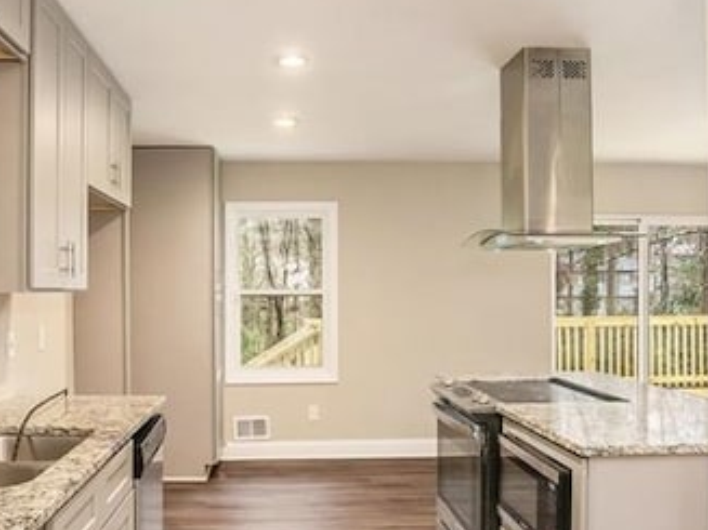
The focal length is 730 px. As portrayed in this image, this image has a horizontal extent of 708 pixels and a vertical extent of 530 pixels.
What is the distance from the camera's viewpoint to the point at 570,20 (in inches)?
119

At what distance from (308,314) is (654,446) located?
415 cm

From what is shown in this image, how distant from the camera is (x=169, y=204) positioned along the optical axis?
17.5 feet

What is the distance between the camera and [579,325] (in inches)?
254

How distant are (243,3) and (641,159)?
4.49 m

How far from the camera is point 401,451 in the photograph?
6136 mm

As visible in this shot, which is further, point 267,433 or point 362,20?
point 267,433

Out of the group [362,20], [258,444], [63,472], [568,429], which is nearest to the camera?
[63,472]

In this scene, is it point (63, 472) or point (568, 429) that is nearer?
point (63, 472)

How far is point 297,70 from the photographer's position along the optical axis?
11.9 ft

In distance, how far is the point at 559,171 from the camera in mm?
3373

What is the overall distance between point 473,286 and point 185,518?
123 inches

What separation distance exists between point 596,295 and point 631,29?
3.69 meters

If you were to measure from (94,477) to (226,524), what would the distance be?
8.22 ft

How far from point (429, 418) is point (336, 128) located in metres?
2.66

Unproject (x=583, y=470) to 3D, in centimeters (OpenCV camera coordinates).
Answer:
(71, 64, 228)

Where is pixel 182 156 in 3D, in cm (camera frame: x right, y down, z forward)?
(-128, -80, 538)

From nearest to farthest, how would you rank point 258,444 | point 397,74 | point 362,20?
point 362,20
point 397,74
point 258,444

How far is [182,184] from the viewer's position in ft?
17.6

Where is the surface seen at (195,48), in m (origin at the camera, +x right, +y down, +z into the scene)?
(-0.71, -0.97, 3.26)

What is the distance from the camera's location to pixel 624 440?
2332 millimetres

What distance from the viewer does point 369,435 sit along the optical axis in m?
6.13

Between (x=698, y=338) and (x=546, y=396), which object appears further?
(x=698, y=338)
